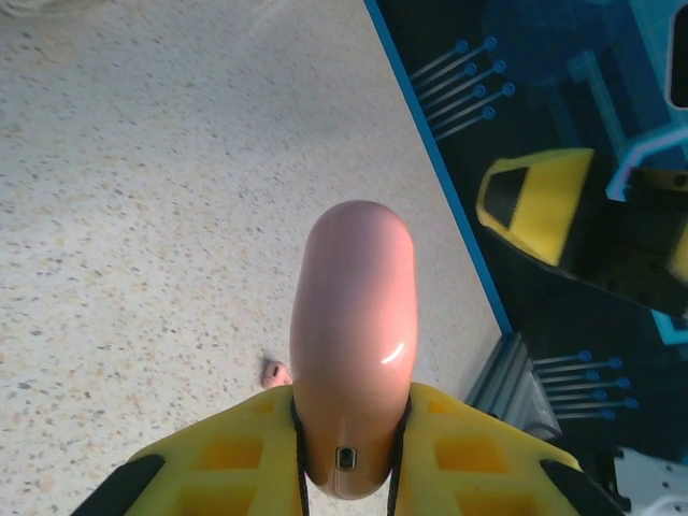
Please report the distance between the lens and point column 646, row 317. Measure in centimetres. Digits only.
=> 61.9
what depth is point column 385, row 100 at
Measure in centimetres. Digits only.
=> 59.3
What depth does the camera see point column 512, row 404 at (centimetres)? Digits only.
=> 62.5
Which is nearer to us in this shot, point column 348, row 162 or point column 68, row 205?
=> point column 68, row 205
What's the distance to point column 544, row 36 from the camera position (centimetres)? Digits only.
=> 58.1
